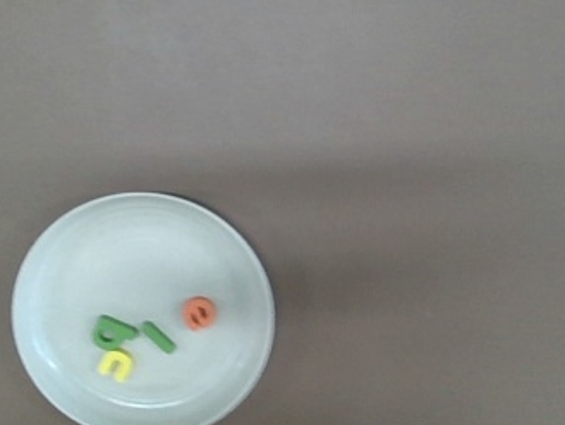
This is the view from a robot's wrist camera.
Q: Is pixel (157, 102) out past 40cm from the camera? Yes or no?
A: Yes.
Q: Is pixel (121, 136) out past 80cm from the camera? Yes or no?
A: No.
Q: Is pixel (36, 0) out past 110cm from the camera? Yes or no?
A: No.
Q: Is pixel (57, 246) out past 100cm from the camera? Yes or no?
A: No.
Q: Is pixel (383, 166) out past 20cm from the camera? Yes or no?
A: Yes.
